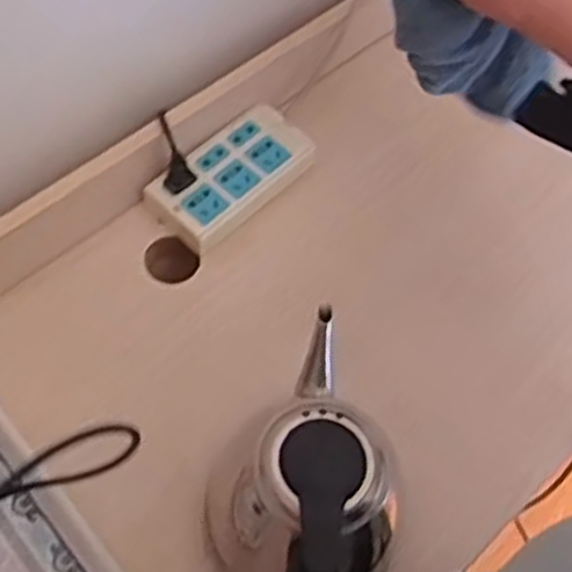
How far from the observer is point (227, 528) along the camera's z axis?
57.9cm

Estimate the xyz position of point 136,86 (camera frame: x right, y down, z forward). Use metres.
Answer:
(-0.162, -0.216, 0.884)

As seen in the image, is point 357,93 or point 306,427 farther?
point 357,93

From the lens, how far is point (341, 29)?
792 mm

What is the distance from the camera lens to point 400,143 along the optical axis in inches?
32.55

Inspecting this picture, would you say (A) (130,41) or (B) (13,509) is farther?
(A) (130,41)

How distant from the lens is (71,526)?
60.7 cm

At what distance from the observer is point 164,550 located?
2.143 ft

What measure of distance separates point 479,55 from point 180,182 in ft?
0.947

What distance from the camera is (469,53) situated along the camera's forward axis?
565 millimetres

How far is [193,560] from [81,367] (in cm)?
17.8

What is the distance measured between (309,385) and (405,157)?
1.073 feet

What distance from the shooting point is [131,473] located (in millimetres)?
669

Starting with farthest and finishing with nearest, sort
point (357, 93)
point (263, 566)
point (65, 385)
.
point (357, 93) → point (65, 385) → point (263, 566)

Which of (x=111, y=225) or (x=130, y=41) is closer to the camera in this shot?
(x=111, y=225)

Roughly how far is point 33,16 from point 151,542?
0.525 meters

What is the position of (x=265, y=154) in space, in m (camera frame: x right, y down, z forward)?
(-0.019, -0.121, 0.759)

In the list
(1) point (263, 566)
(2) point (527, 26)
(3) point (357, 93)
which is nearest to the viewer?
(2) point (527, 26)

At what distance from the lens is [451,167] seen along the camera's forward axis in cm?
82.9

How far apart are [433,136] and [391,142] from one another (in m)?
0.041

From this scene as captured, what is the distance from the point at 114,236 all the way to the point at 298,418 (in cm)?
28.9

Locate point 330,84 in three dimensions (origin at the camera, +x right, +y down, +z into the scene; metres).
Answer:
(0.043, -0.199, 0.812)

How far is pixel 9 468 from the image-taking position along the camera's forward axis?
0.634m
